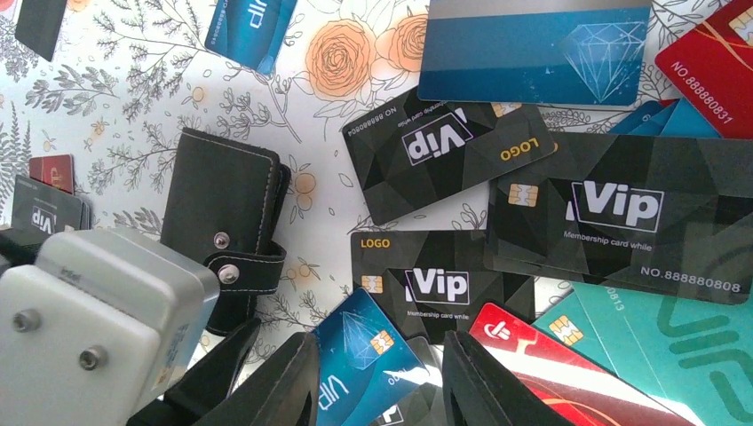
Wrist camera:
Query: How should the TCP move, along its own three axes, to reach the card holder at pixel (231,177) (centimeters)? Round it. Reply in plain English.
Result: 8 cm to the left, 1 cm up and 11 cm forward, gripper frame.
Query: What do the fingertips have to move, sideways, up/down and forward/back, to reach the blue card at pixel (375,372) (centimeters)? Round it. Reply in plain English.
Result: 1 cm to the left, 8 cm down and 6 cm forward, gripper frame.
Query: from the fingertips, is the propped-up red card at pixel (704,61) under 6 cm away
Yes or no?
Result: No
